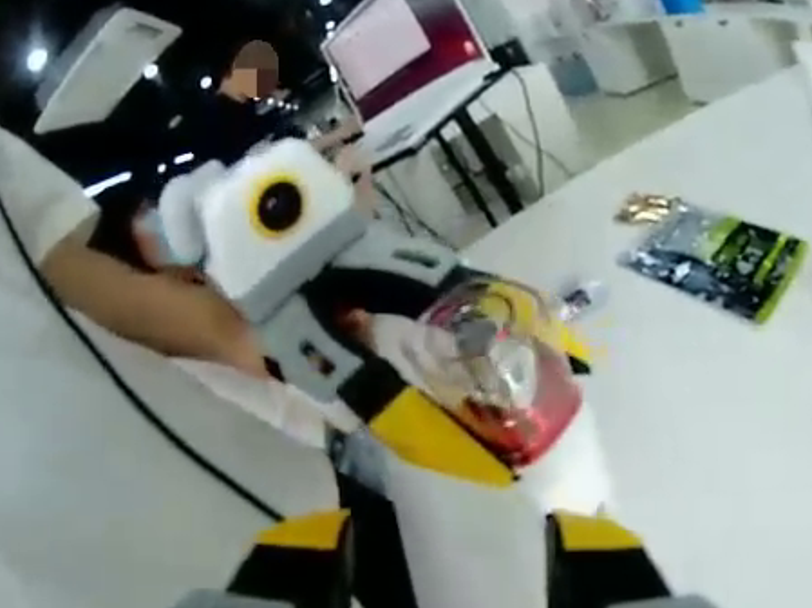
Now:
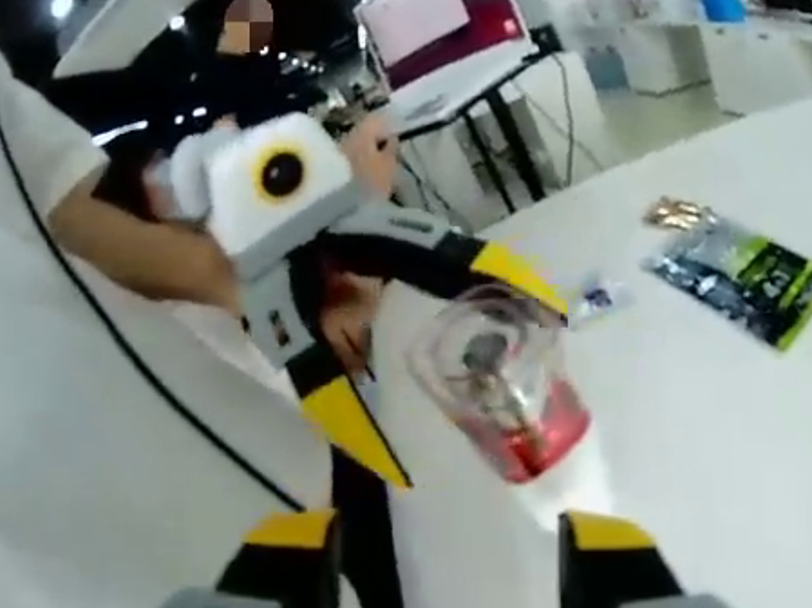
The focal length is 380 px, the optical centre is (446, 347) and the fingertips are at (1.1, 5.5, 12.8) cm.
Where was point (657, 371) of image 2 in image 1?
[640, 360]
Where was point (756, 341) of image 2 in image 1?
[735, 317]
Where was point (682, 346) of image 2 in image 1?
[663, 334]
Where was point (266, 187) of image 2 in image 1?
[264, 221]
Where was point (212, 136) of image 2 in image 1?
[199, 175]
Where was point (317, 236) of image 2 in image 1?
[323, 270]
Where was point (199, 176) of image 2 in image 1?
[191, 217]
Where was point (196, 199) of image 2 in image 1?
[190, 243]
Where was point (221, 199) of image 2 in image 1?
[217, 239]
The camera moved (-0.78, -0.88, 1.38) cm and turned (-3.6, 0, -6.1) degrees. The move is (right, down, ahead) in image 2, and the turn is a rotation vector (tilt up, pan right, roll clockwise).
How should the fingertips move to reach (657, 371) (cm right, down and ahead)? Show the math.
Same point in image 1: (640, 360)
Lens distortion: too large to triangulate
Estimated depth ~ 24.3 cm
Right of the camera ~ 15.1 cm
Down from the camera ~ 1.7 cm
Offset = (right, down, depth) - fingertips = (15.1, 1.7, 24.3) - (1.1, 5.5, 12.8) = (14.0, -3.8, 11.5) cm
Between the fingers? no
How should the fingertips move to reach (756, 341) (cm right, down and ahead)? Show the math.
Same point in image 1: (735, 317)
Lens distortion: too large to triangulate
Estimated depth ~ 21.0 cm
Right of the camera ~ 22.8 cm
Down from the camera ~ -0.5 cm
Offset = (right, down, depth) - fingertips = (22.8, -0.5, 21.0) - (1.1, 5.5, 12.8) = (21.7, -6.0, 8.2) cm
Between the fingers? no
